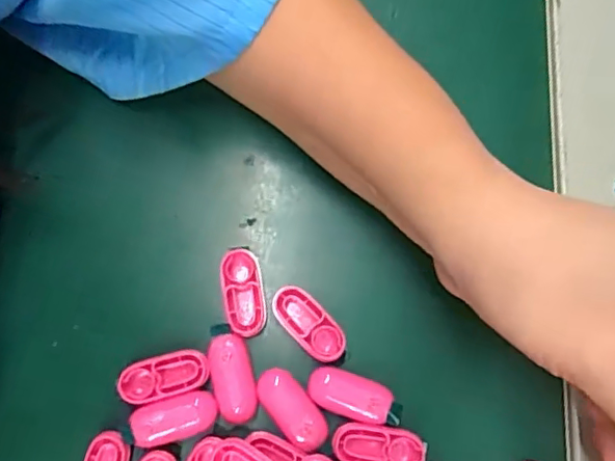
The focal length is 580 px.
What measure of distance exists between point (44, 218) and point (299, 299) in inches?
4.53

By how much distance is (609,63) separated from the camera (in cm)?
60.9

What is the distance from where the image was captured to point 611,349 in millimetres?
164

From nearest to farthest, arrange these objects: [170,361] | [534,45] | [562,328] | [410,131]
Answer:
[562,328] → [410,131] → [170,361] → [534,45]

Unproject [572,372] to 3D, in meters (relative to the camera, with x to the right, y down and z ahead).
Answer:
(0.077, 0.041, 0.169)

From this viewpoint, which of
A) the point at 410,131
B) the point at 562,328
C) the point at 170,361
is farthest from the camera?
the point at 170,361

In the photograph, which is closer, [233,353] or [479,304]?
[479,304]

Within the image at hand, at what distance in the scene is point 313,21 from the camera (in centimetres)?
19.8

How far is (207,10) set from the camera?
194mm

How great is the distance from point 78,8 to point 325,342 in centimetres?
14.9

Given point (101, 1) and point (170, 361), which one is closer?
point (101, 1)

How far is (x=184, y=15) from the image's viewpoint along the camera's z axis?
0.194 m

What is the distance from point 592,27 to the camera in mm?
580

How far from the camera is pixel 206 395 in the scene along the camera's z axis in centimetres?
22.4

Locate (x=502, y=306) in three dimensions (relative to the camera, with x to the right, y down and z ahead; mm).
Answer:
(59, 23, 177)

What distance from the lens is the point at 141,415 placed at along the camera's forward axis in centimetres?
22.0

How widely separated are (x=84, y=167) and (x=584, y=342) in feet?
0.661

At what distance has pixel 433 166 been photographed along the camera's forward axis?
0.186 meters

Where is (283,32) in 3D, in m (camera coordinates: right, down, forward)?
(-0.008, -0.067, 0.198)

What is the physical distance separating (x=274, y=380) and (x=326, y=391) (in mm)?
20

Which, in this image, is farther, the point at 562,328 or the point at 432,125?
the point at 432,125

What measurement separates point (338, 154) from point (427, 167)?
0.119 ft

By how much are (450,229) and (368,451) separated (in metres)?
0.093
